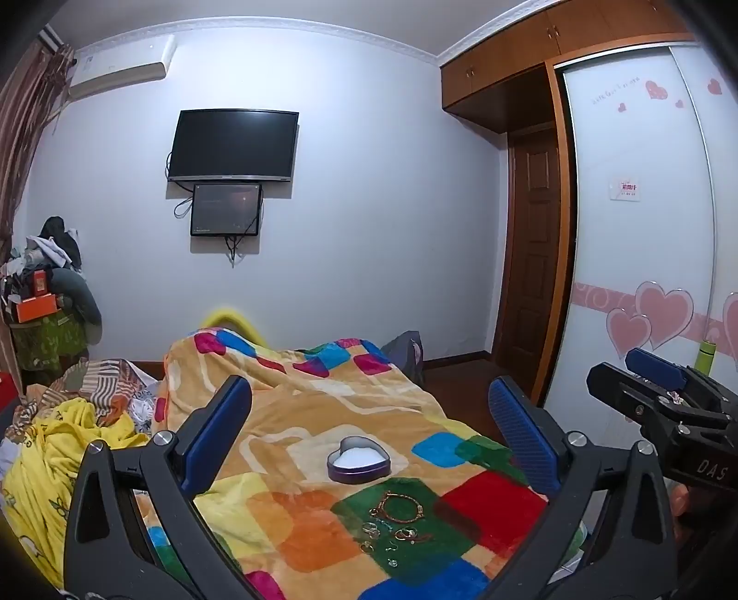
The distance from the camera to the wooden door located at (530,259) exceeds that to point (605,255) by 1.03m.
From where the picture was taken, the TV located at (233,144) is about 1.27m away.
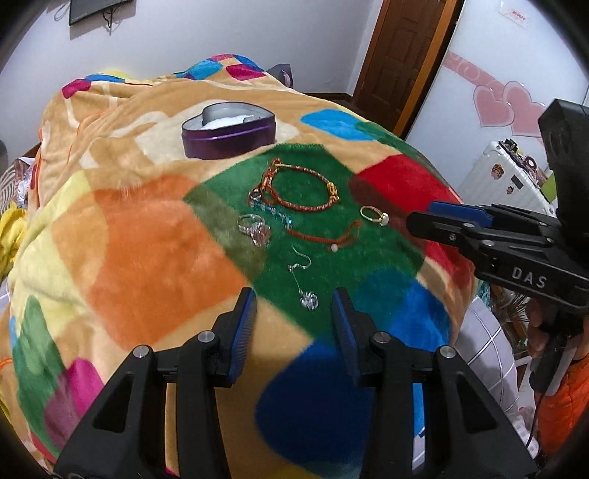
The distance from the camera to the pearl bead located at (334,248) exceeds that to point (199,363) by 0.09m.
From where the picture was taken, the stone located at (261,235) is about 0.16m away.
